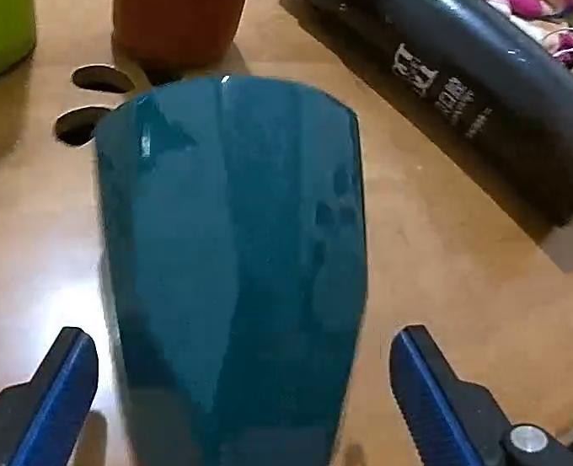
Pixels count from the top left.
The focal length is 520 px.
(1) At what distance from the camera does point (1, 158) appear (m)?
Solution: Roughly 0.174m
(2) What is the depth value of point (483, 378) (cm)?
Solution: Roughly 18.7cm
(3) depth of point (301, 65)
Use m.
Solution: Roughly 0.256m
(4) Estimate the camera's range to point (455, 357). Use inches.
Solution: Roughly 7.4in
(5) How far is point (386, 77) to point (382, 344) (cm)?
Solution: Roughly 15.7cm
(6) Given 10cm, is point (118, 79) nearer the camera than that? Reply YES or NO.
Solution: NO
